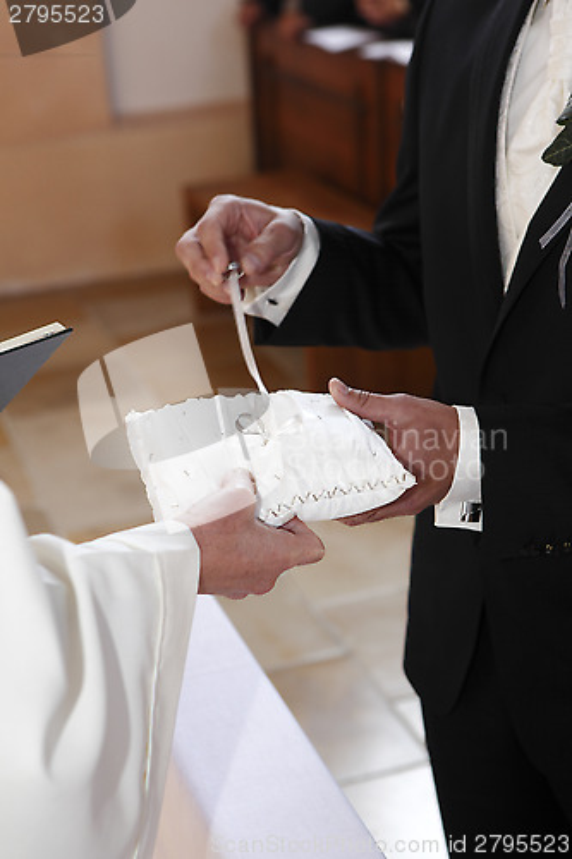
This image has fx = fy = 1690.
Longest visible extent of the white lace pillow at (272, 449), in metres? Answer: about 0.205 metres
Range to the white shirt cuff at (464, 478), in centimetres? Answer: about 131.1 centimetres
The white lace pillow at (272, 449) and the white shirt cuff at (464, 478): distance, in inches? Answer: about 7.1 inches
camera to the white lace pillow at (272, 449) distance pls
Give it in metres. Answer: about 1.212 metres
